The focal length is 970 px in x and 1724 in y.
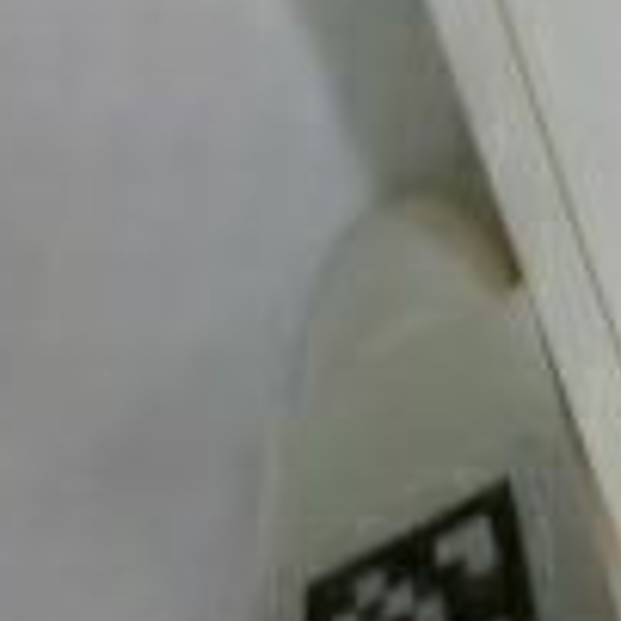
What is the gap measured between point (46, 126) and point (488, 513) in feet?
0.245

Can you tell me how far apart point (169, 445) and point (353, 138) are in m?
0.038

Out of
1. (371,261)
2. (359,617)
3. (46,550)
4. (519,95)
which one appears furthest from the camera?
(46,550)

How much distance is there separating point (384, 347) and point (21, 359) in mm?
57

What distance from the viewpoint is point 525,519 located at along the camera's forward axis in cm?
8.8

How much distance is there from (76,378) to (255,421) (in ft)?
0.084

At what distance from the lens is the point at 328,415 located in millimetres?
111

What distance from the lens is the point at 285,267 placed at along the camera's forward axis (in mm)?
140

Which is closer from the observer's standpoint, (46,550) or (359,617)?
(359,617)

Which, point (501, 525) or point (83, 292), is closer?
point (501, 525)

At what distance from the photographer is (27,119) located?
0.137 metres

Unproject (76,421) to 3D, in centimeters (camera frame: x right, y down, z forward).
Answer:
(-3.4, 0.9, 14.5)

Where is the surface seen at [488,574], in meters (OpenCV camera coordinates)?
(0.016, 0.013, 0.085)

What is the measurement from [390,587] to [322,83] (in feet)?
0.184

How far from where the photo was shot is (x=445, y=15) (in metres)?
0.107

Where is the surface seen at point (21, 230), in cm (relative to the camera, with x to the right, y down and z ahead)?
(-4.0, -0.6, 14.0)

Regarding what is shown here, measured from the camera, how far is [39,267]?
141 mm

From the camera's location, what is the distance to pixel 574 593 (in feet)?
0.255

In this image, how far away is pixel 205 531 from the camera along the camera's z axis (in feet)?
0.486

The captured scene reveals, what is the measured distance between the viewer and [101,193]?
0.455ft

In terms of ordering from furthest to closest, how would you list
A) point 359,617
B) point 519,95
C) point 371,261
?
point 371,261, point 519,95, point 359,617

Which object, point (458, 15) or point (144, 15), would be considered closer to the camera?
point (458, 15)
